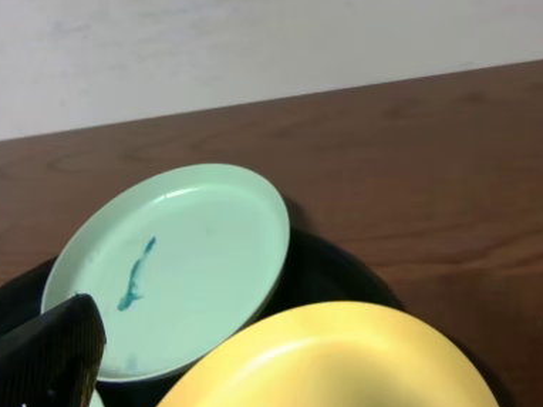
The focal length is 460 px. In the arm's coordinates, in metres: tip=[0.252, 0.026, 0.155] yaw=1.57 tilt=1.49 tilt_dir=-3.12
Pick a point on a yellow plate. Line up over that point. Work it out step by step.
Yellow plate: pixel (343, 357)
Where the gripper would land: below the image
Offset right in the image ≈ -0.015 m
Offset up in the image ≈ 0.102 m
Image right, in the arm's axes = (cos(yaw), sin(yaw)) = (cos(1.57), sin(1.57)) = (0.001, 1.000)
Image up, in the arm's axes = (-sin(yaw), cos(yaw)) = (-1.000, 0.001)
Move = offset right × image right + offset up × image up = -0.015 × (0.001, 1.000) + 0.102 × (-1.000, 0.001) = (-0.102, -0.015) m
Goal = tip + move = (0.252, 0.026) + (-0.102, -0.015) = (0.150, 0.011) m
Distance to move = √((-0.102)² + (-0.015)²) = 0.103 m
Lined up already (within 0.02 m)? 0.103 ≥ 0.02, so no
